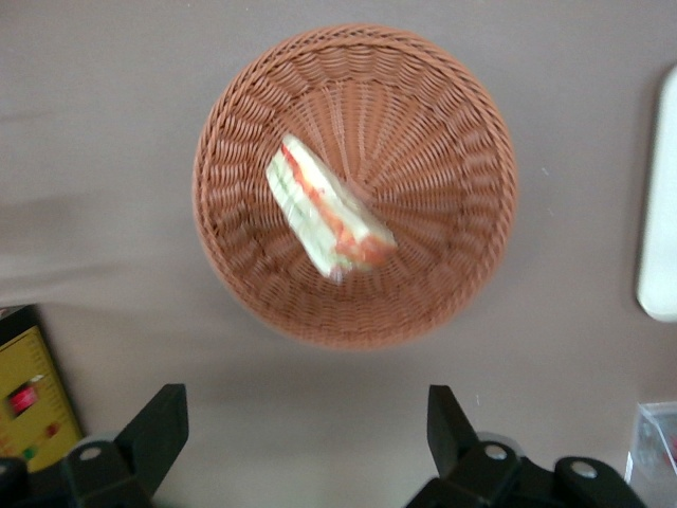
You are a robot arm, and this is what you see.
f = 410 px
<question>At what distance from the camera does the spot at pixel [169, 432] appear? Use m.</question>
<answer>approximately 0.133 m</answer>
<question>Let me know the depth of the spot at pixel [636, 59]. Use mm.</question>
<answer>approximately 383 mm</answer>
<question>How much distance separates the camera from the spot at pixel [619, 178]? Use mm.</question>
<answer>approximately 416 mm</answer>
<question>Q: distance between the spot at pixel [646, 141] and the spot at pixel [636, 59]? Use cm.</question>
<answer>approximately 7.8 cm</answer>
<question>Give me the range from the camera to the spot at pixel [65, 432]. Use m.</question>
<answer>approximately 0.481 m</answer>
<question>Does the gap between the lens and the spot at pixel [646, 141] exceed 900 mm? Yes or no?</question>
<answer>no</answer>
